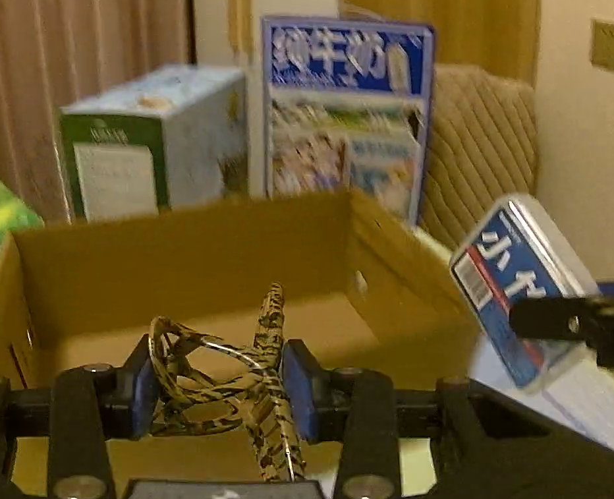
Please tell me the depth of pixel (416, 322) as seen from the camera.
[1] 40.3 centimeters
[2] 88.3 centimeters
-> 1
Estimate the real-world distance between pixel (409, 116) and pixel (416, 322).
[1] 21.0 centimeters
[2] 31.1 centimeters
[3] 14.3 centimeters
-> 2
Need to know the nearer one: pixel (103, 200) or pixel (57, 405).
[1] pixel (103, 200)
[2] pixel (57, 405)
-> 2
